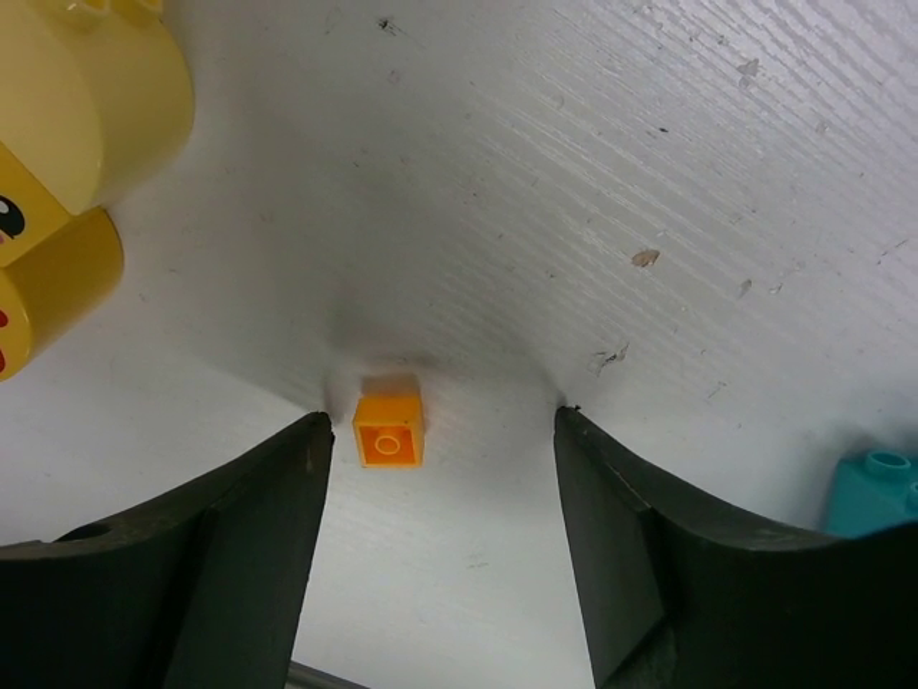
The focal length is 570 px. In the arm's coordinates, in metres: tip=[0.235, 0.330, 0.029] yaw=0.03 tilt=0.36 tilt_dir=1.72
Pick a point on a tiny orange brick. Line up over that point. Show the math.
Tiny orange brick: at (389, 425)
Spot straight below the gripper: (442, 414)
Offset right in the image ≈ -0.013 m
Offset up in the image ≈ 0.002 m
Image right, in the arm's axes = (cos(yaw), sin(yaw)) = (cos(0.03), sin(0.03)) = (1.000, 0.030)
Image up, in the arm's axes = (-sin(yaw), cos(yaw)) = (-0.030, 1.000)
Move = offset right × image right + offset up × image up = -0.013 × (1.000, 0.030) + 0.002 × (-0.030, 1.000) = (-0.013, 0.002) m
Target = tip + move = (0.235, 0.330) + (-0.013, 0.002) = (0.222, 0.332) m
Distance to move = √((-0.013)² + 0.002²) = 0.013 m
Lined up before moving (within 0.02 m)? 0.013 < 0.02, so yes
